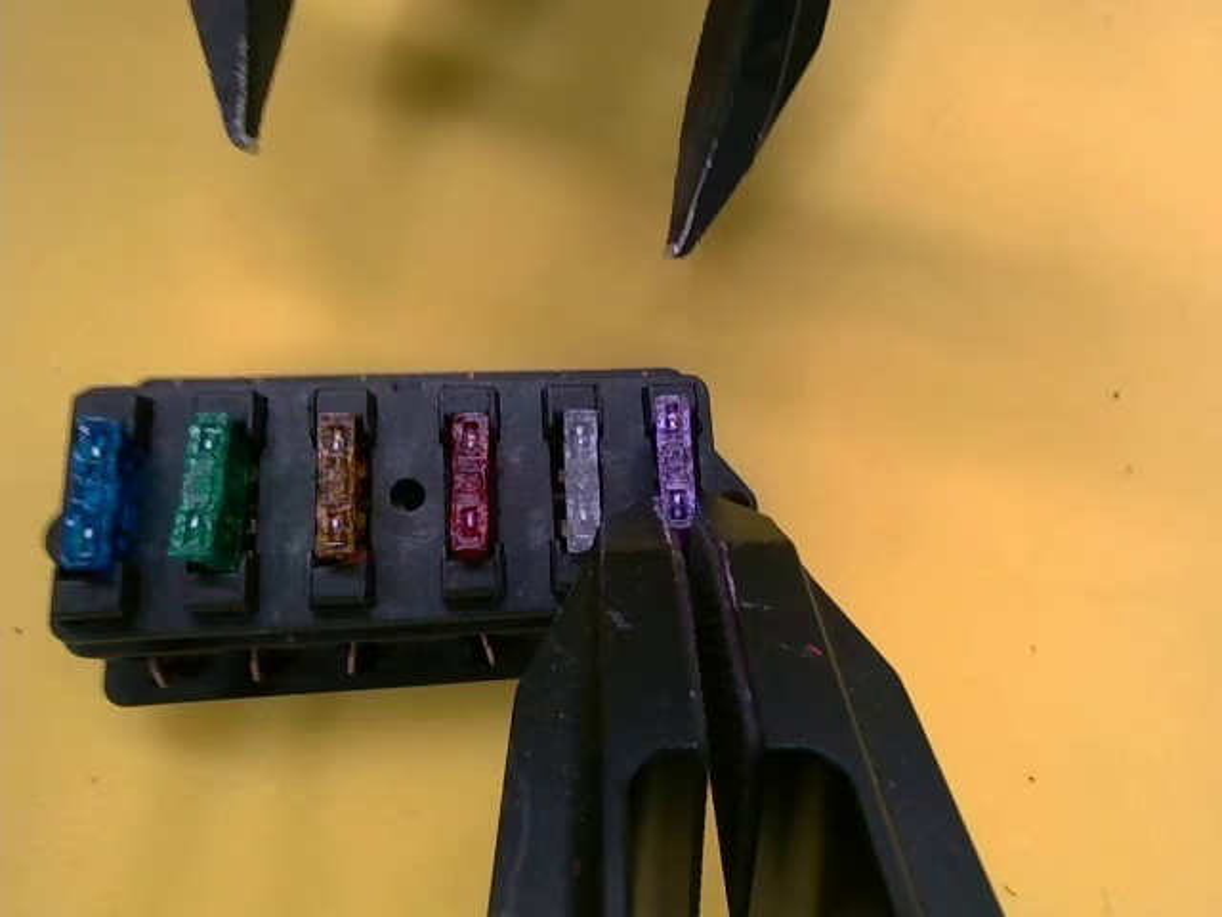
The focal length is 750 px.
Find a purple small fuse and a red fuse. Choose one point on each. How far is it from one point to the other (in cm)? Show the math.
Purple small fuse: pixel (673, 411), depth ≈ 11.3 cm
Red fuse: pixel (468, 428), depth ≈ 11.1 cm
Gap in the image plane ≈ 3.1 cm
Depth gap = 11.3 − 11.1 = 0.2 cm
Total distance = √(gap in the image plane² + depth gap²) = √(3.1² + 0.2²) = 3.1 cm
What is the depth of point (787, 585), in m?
0.073
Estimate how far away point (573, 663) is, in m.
0.068
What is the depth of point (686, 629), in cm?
6.8
